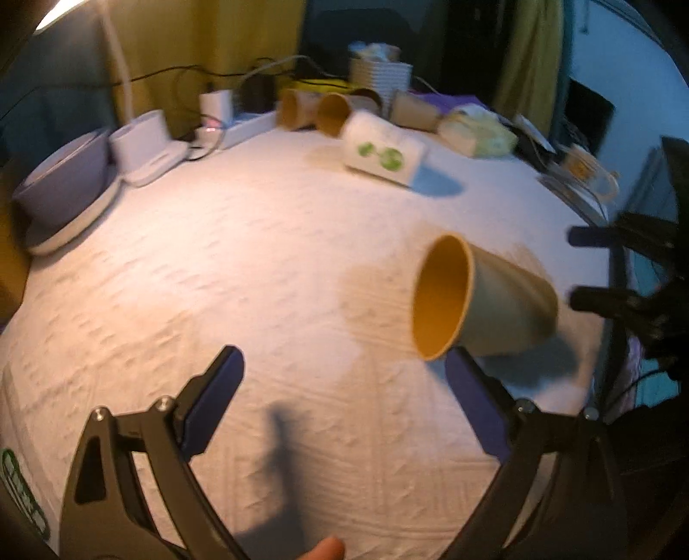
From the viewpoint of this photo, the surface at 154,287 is 6 in away.
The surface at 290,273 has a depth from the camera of 7 in.
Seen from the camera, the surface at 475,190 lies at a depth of 11 in.
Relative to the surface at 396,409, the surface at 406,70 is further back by 10 in.
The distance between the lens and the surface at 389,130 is 9 in.
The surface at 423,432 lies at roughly 5 in from the camera.
